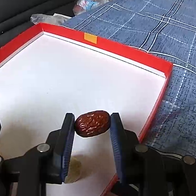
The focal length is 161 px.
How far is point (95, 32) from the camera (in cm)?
30.1
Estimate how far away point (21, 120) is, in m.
0.170
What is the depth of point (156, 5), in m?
0.362
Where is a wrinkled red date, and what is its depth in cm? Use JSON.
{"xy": [92, 127], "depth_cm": 10.4}
